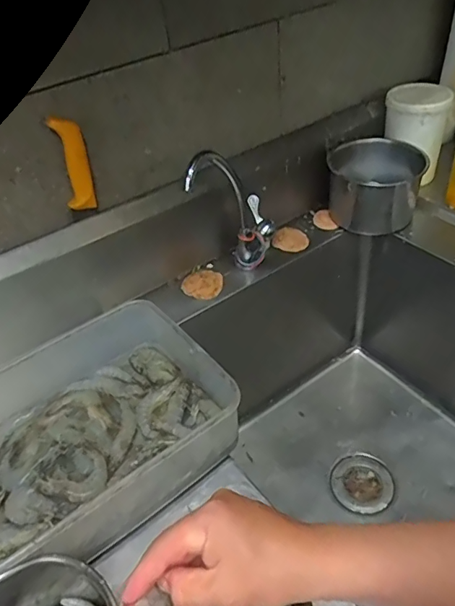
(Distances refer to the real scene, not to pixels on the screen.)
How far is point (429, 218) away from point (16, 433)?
77.9cm

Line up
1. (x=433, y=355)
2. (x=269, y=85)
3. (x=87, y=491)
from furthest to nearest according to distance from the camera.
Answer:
(x=433, y=355)
(x=269, y=85)
(x=87, y=491)

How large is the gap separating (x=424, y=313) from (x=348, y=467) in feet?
1.067

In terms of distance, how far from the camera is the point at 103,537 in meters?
0.508

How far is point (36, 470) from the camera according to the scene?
0.579 meters

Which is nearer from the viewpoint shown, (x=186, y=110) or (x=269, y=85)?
(x=186, y=110)

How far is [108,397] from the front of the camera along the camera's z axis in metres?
0.664

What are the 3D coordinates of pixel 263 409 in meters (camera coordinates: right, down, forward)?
(0.077, 0.230, 1.051)

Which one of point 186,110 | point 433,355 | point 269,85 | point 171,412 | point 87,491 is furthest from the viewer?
point 433,355

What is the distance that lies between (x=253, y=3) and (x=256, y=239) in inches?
15.16

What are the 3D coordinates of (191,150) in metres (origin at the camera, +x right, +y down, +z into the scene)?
(-0.059, -0.252, 0.803)

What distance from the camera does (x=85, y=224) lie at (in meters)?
0.751

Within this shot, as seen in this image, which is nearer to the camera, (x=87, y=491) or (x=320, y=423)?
(x=87, y=491)

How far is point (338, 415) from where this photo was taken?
1016mm

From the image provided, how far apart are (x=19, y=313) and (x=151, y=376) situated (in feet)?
0.836

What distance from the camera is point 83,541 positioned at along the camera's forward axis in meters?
0.493

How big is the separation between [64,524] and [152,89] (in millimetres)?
579

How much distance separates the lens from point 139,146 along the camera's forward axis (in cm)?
73.9

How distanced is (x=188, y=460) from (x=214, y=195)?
46.6cm

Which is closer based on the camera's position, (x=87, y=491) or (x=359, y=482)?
(x=87, y=491)

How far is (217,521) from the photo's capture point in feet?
1.052

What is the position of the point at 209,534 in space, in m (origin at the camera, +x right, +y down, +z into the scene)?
(-0.012, 0.151, 0.318)

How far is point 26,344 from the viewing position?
787mm
